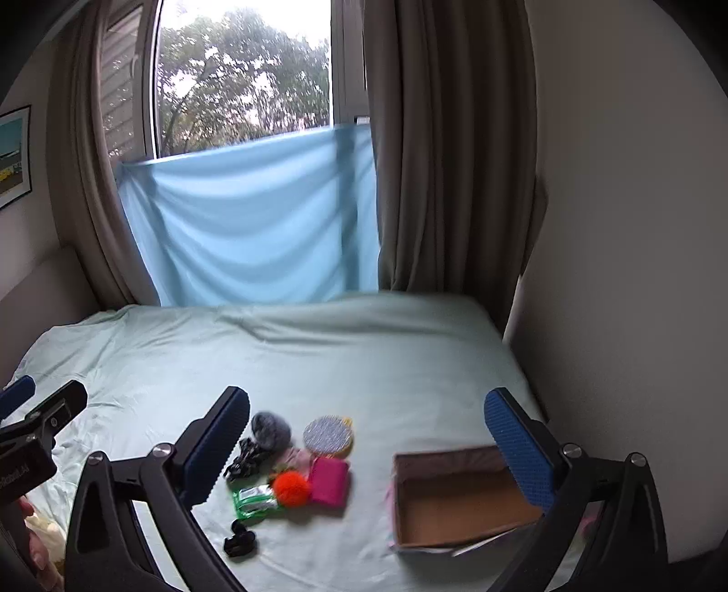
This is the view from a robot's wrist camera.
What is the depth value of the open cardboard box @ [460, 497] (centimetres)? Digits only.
38
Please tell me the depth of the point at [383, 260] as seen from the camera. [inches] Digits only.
35
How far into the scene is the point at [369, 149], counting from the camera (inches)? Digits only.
33
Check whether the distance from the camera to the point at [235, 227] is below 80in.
Yes
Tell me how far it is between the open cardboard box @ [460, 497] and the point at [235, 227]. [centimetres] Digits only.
109
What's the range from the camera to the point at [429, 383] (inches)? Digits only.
24
